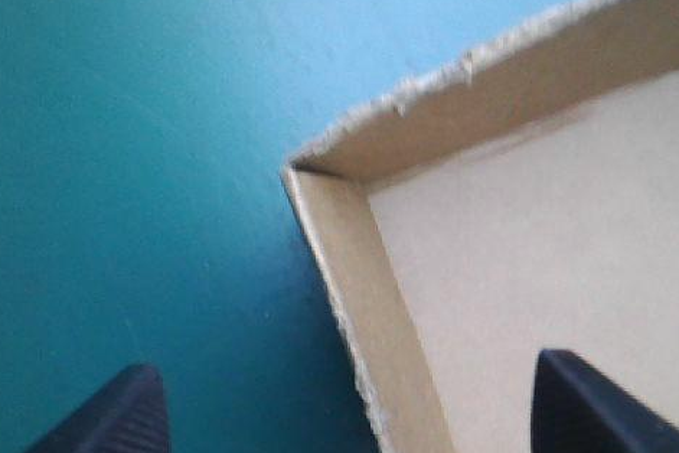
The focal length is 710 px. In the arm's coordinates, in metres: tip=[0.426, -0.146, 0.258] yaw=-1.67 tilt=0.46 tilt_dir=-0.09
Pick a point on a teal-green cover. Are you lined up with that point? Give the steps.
Teal-green cover: at (58, 127)
Going straight down, the gripper lands at: (349, 366)
Error right in the image ≈ -0.121 m
Error up in the image ≈ 0.093 m
Image right, in the arm's axes = (cos(yaw), sin(yaw)) = (cos(-1.67), sin(-1.67)) = (-0.099, -0.995)
Image up, in the arm's axes = (-sin(yaw), cos(yaw)) = (0.995, -0.099)
Move = error right * image right + error up * image up = -0.121 * (-0.099, -0.995) + 0.093 * (0.995, -0.099) = (0.105, 0.111) m
Target = tip + move = (0.426, -0.146) + (0.105, 0.111) = (0.531, -0.035) m
Length of the move = sqrt(0.105^2 + 0.111^2) = 0.153 m
Lined up (within 0.02 m)? 0.153 >= 0.02, so no
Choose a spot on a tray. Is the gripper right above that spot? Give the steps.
Tray: at (606, 227)
Going straight down, the gripper lands at: (349, 366)
Error right in the image ≈ 0.109 m
Error up in the image ≈ 0.045 m
Image right, in the arm's axes = (cos(yaw), sin(yaw)) = (cos(-1.67), sin(-1.67)) = (-0.099, -0.995)
Image up, in the arm's axes = (-sin(yaw), cos(yaw)) = (0.995, -0.099)
Move = error right * image right + error up * image up = 0.109 * (-0.099, -0.995) + 0.045 * (0.995, -0.099) = (0.034, -0.113) m
Target = tip + move = (0.426, -0.146) + (0.034, -0.113) = (0.460, -0.259) m
Length of the move = sqrt(0.034^2 + (-0.113)^2) = 0.118 m
Lined up (within 0.02 m)? 0.118 >= 0.02, so no
